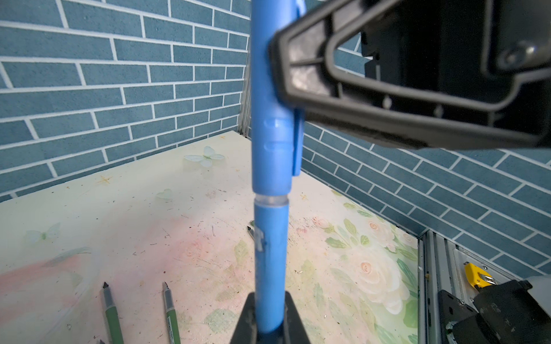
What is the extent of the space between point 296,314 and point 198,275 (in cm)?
29.5

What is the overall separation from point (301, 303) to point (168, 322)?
0.671ft

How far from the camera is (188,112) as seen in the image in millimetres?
563

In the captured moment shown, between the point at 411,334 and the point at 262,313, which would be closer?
the point at 262,313

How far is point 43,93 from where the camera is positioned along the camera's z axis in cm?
31.5

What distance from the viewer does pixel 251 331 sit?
0.065 metres

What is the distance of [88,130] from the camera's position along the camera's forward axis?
1.262 ft

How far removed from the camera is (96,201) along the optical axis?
14.39 inches

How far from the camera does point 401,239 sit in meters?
0.516

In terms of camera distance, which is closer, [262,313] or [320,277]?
[262,313]

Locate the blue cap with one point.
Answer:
(272,143)

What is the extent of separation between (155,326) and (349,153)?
0.604 metres

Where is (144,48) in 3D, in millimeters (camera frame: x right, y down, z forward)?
(-273, -239, 408)

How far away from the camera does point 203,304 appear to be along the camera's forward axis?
0.279 m

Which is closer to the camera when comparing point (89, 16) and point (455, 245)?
point (89, 16)

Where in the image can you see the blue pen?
(271,239)

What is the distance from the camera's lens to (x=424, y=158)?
527mm

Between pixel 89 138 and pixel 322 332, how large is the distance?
0.559 m

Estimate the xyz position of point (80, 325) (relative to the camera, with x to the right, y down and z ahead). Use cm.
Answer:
(-24.8, 18.2, 22.5)
